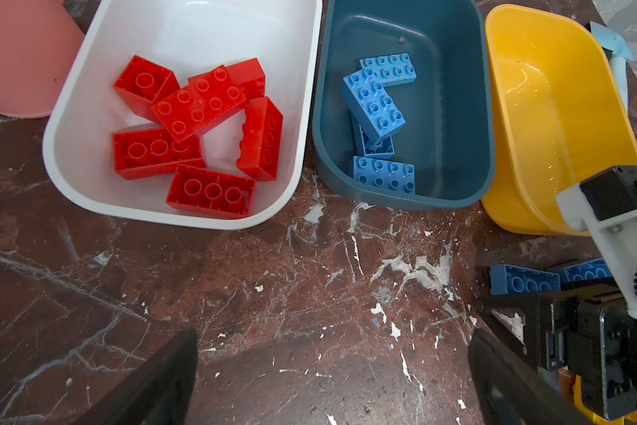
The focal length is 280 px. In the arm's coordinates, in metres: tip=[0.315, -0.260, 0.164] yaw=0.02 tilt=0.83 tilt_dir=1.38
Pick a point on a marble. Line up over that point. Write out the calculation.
Marble: pixel (280, 285)
Spot straight below the gripper: (289, 317)
Gap right in the picture ~ -0.009 m
Gap up in the picture ~ 0.024 m
Picture right, in the arm's axes = (cos(yaw), sin(yaw)) = (cos(0.02), sin(0.02)) = (1.000, 0.020)
Picture up, in the arm's axes = (-sin(yaw), cos(yaw)) = (-0.020, 1.000)
Move = gap right * picture right + gap up * picture up = -0.009 * (1.000, 0.020) + 0.024 * (-0.020, 1.000) = (-0.009, 0.024) m
Goal = tip + move = (0.315, -0.260) + (-0.009, 0.024) = (0.306, -0.236) m
Length of the move = sqrt((-0.009)**2 + 0.024**2) = 0.026 m
Already lined up (within 0.02 m)? 0.026 >= 0.02, so no
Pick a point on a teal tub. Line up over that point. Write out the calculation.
Teal tub: pixel (451, 115)
Spot straight below the gripper: (289, 317)
Gap right in the picture ~ 0.168 m
Gap up in the picture ~ 0.191 m
Picture right, in the arm's axes = (cos(yaw), sin(yaw)) = (cos(0.02), sin(0.02)) = (1.000, 0.020)
Picture up, in the arm's axes = (-sin(yaw), cos(yaw)) = (-0.020, 1.000)
Move = gap right * picture right + gap up * picture up = 0.168 * (1.000, 0.020) + 0.191 * (-0.020, 1.000) = (0.164, 0.194) m
Goal = tip + move = (0.315, -0.260) + (0.164, 0.194) = (0.479, -0.066) m
Length of the move = sqrt(0.164**2 + 0.194**2) = 0.254 m
Already lined up (within 0.02 m)? 0.254 >= 0.02, so no
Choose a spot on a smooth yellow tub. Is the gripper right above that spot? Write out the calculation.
Smooth yellow tub: pixel (536, 115)
Spot straight below the gripper: (289, 317)
Gap right in the picture ~ 0.309 m
Gap up in the picture ~ 0.220 m
Picture right, in the arm's axes = (cos(yaw), sin(yaw)) = (cos(0.02), sin(0.02)) = (1.000, 0.020)
Picture up, in the arm's axes = (-sin(yaw), cos(yaw)) = (-0.020, 1.000)
Move = gap right * picture right + gap up * picture up = 0.309 * (1.000, 0.020) + 0.220 * (-0.020, 1.000) = (0.305, 0.226) m
Goal = tip + move = (0.315, -0.260) + (0.305, 0.226) = (0.620, -0.034) m
Length of the move = sqrt(0.305**2 + 0.226**2) = 0.380 m
Lined up (within 0.02 m)? 0.380 >= 0.02, so no
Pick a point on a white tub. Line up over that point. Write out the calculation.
White tub: pixel (212, 11)
Spot straight below the gripper: (289, 317)
Gap right in the picture ~ -0.093 m
Gap up in the picture ~ 0.282 m
Picture right, in the arm's axes = (cos(yaw), sin(yaw)) = (cos(0.02), sin(0.02)) = (1.000, 0.020)
Picture up, in the arm's axes = (-sin(yaw), cos(yaw)) = (-0.020, 1.000)
Move = gap right * picture right + gap up * picture up = -0.093 * (1.000, 0.020) + 0.282 * (-0.020, 1.000) = (-0.099, 0.280) m
Goal = tip + move = (0.315, -0.260) + (-0.099, 0.280) = (0.216, 0.020) m
Length of the move = sqrt((-0.099)**2 + 0.280**2) = 0.297 m
Already lined up (within 0.02 m)? 0.297 >= 0.02, so no
